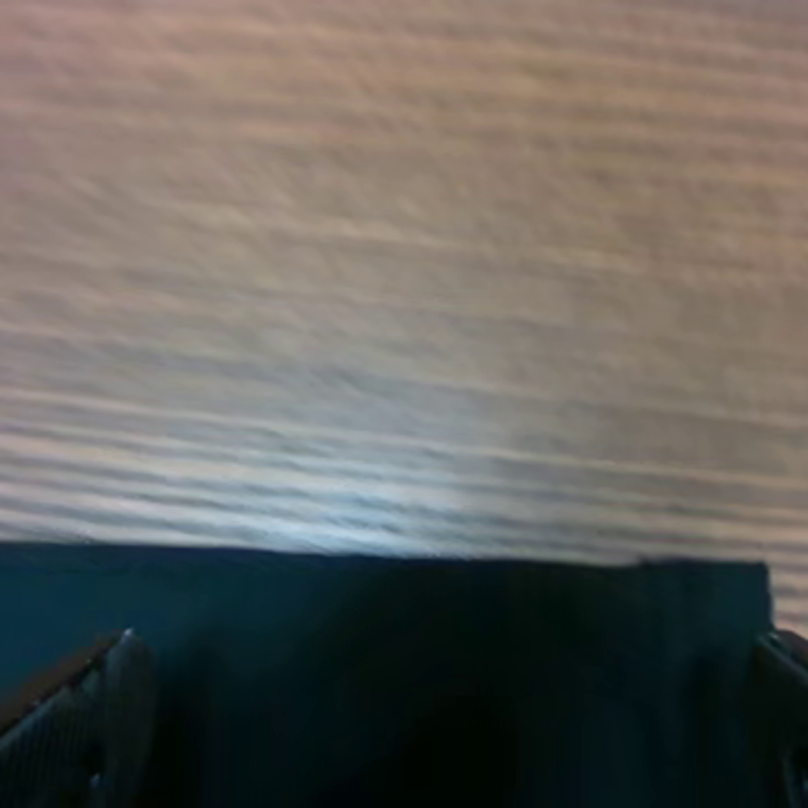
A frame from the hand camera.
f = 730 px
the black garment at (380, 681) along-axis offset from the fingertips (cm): 2.1
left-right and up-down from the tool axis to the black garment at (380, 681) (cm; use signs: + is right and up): [-1.1, -2.4]
